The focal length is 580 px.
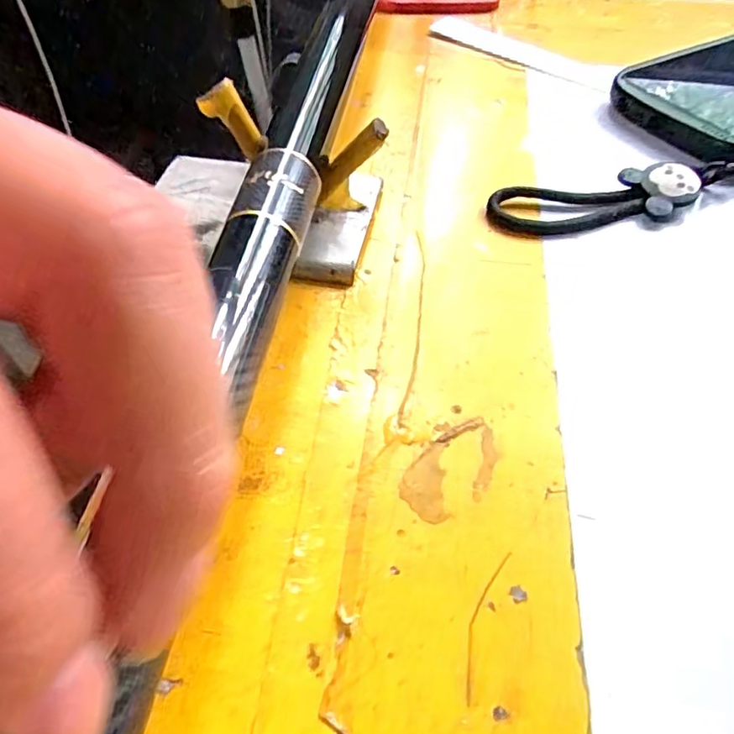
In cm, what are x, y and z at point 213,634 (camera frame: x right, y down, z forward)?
(-3.2, 5.5, 12.0)

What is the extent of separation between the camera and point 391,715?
4.36 inches

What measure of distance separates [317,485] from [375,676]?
0.044 meters

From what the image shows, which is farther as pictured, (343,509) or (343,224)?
(343,224)

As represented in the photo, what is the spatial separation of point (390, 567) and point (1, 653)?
0.286 ft

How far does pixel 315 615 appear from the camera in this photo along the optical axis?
0.122 meters

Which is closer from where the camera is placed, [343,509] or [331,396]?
[343,509]

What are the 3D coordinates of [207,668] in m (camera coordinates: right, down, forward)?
(-0.032, 0.060, 0.116)

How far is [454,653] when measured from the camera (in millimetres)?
118

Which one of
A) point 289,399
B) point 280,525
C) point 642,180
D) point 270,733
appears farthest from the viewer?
point 642,180

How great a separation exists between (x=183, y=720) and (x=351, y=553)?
0.149ft

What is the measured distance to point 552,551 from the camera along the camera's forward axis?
0.436 feet

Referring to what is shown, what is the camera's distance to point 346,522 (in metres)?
0.136

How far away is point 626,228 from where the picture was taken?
0.209m

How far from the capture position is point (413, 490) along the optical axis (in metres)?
0.141

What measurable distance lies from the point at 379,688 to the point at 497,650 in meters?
0.025

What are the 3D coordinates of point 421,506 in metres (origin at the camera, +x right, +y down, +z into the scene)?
(0.013, 0.034, 0.139)

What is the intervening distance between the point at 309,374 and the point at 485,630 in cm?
8.0

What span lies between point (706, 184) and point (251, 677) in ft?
0.753

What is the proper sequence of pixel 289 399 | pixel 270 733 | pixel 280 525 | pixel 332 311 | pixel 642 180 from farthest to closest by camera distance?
pixel 642 180, pixel 332 311, pixel 289 399, pixel 280 525, pixel 270 733

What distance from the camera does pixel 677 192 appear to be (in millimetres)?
211

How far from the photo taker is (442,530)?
5.33 inches

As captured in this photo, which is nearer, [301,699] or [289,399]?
[301,699]
